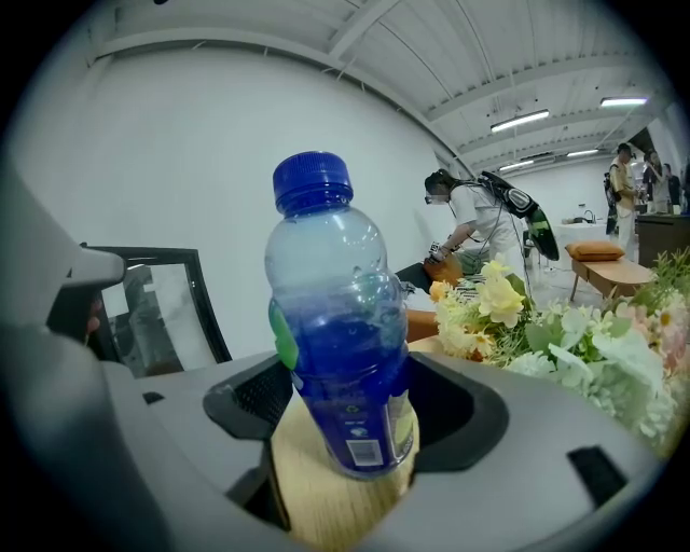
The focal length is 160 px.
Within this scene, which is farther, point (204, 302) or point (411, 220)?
point (411, 220)

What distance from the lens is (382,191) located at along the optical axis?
4.184 ft

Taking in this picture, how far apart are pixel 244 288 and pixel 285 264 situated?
73.7cm

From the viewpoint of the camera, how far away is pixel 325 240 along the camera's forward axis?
0.212 ft

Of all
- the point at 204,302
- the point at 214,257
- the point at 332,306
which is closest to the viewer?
the point at 332,306

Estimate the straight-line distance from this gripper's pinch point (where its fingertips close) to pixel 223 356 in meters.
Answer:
0.61

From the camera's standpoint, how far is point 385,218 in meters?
1.27

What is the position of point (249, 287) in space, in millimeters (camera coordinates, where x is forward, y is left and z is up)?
(667, 452, -64)

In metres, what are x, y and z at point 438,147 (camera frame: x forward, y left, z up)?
(2.531, -1.758, 2.510)

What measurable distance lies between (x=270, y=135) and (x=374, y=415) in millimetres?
1186

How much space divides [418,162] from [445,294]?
230.8 cm

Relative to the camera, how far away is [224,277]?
60.3 cm

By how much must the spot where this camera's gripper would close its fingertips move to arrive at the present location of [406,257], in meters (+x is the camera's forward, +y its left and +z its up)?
(1.312, -0.522, 0.198)

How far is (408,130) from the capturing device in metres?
1.77

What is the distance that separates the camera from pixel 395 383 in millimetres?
70

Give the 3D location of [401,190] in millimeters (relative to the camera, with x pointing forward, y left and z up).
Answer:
(1462, -508, 814)

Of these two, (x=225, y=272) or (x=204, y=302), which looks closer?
(x=204, y=302)

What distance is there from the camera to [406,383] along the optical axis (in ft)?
0.25

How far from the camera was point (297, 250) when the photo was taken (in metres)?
0.07

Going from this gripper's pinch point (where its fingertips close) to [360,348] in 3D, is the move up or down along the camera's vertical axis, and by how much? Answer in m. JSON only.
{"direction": "up", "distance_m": 0.022}

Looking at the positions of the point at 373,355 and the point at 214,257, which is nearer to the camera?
the point at 373,355

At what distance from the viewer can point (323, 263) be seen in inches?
2.53

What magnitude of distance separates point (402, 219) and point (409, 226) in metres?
0.11

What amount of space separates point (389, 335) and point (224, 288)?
76.8 centimetres

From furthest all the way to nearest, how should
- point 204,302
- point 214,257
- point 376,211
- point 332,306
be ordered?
point 376,211 > point 214,257 > point 204,302 > point 332,306

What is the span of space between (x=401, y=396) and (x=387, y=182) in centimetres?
156.4

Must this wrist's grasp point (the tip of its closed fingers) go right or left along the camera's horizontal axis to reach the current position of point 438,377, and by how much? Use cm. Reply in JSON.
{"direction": "right", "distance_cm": 4.3}
